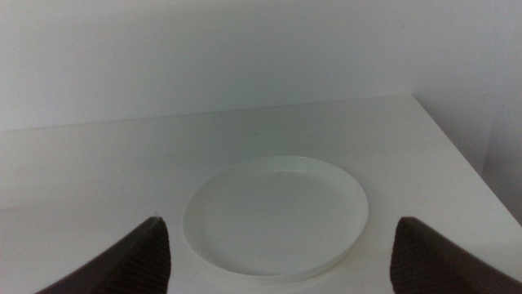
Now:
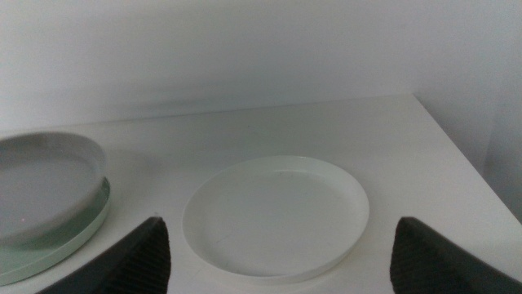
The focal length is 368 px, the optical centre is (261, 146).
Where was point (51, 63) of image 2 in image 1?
[51, 63]
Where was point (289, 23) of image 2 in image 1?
[289, 23]
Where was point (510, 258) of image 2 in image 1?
[509, 258]
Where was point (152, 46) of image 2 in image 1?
[152, 47]
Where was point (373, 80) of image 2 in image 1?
[373, 81]
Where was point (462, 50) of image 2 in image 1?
[461, 51]
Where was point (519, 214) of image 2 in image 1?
[518, 215]
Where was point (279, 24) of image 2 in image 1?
[279, 24]
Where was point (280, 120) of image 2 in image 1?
[280, 120]
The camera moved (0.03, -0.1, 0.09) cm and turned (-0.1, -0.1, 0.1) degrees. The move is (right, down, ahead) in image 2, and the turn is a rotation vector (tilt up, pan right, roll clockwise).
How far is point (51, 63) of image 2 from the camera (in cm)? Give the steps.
Match in image 1: (51, 63)
Lens distortion: small
With the camera's turn undone = (51, 63) rotated by (0.1, 0.1, -0.1) degrees = (52, 63)
Parallax in x = 52 - 51 = 1 px, too small to triangulate
Depth: about 62.0 cm
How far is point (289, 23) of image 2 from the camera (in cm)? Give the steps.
Match in image 1: (289, 23)
Lens distortion: small
With the camera's turn undone = (289, 23) rotated by (0.1, 0.1, -0.1) degrees = (289, 22)
Parallax in y = 22 - 23 = -1 px, too small to triangulate
Depth: about 57.3 cm
